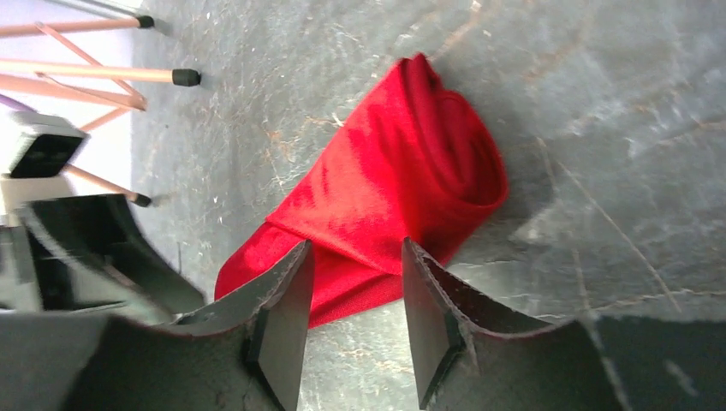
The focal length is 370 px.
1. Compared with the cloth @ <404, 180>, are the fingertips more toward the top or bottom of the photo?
bottom
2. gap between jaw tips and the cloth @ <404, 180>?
3.3 cm
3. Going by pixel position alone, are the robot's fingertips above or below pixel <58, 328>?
above
